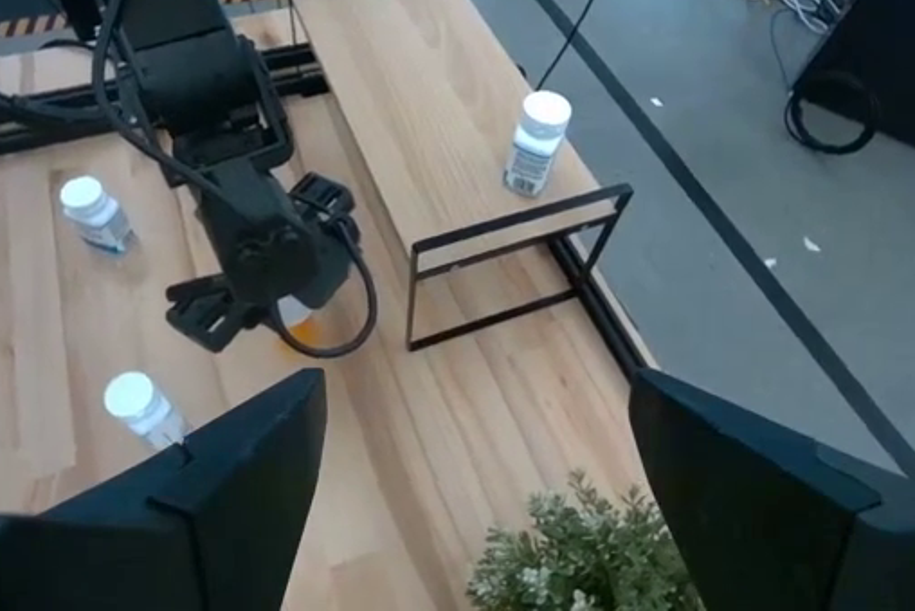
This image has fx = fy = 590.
To drag the white medicine bottle @ (139, 404) toward the centre of the photo, which way should it be pulled, left or right?
Answer:
right
To shove the white medicine bottle @ (139, 404) toward the middle of the image, which side of it do you press on, right or left?
Answer:
left
